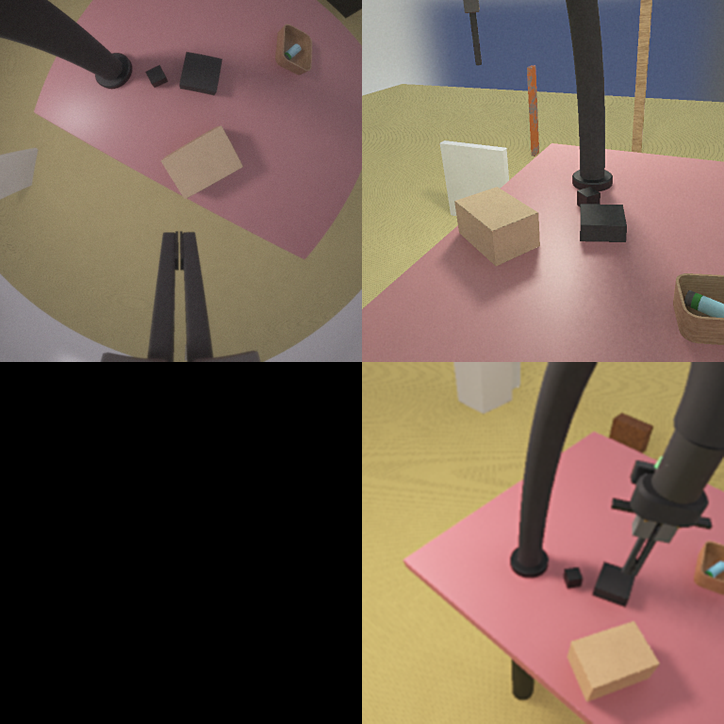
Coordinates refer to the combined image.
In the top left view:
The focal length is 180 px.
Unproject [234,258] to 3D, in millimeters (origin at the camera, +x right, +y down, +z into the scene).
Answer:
(485, 696, 1438)

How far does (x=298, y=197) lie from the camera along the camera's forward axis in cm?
39.9

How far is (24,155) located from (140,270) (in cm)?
152.6

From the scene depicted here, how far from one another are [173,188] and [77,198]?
131.0cm

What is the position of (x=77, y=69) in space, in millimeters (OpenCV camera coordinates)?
(-265, -291, 334)

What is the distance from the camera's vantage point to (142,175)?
1272 mm

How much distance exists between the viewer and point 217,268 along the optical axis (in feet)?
4.85

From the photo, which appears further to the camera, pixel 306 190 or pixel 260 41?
pixel 306 190

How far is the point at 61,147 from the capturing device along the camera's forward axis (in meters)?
1.24

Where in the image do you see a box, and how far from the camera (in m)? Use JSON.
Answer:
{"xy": [202, 162], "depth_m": 0.321}

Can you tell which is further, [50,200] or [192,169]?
[50,200]

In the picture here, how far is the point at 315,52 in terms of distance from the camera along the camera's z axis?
28.8cm

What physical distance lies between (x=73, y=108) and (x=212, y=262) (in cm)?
154.0

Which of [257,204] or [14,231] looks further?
[14,231]

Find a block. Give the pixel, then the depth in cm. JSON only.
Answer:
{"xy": [156, 76], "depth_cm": 31.1}

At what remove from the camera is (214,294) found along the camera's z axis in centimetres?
158.5

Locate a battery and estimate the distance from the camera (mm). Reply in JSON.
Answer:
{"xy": [292, 51], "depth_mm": 279}

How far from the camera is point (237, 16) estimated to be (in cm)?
28.2

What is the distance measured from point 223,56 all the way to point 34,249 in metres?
2.66

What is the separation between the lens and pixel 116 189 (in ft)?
4.30
